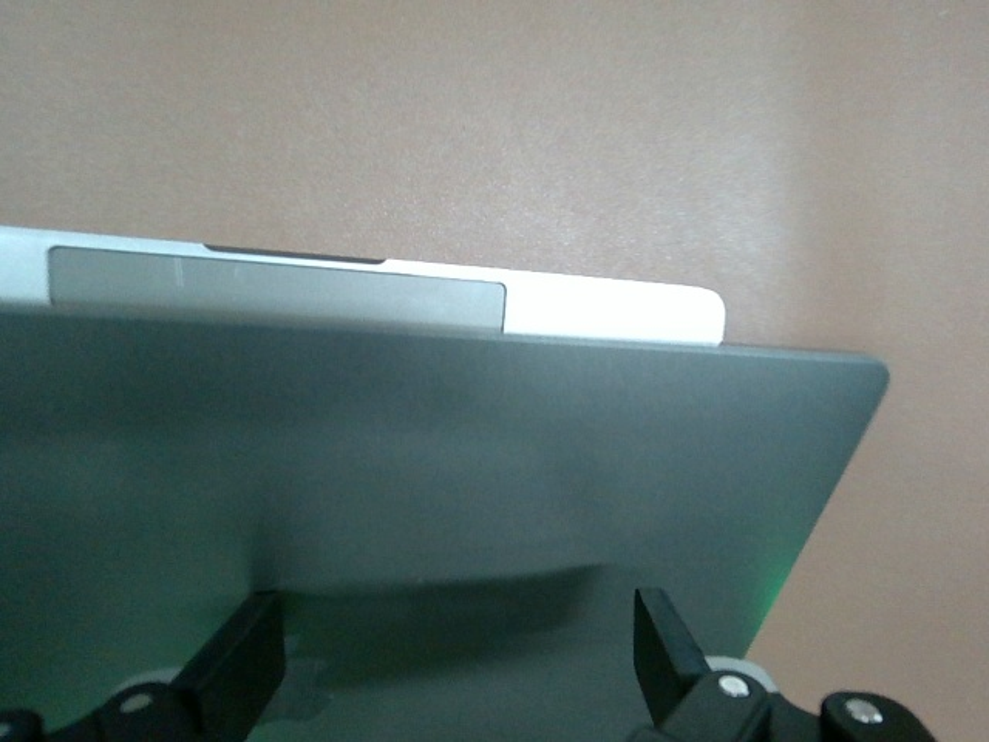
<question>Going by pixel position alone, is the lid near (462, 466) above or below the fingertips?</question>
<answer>Above</answer>
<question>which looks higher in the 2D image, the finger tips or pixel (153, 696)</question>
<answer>The finger tips</answer>
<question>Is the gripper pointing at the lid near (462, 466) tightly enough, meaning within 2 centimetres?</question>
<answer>No</answer>
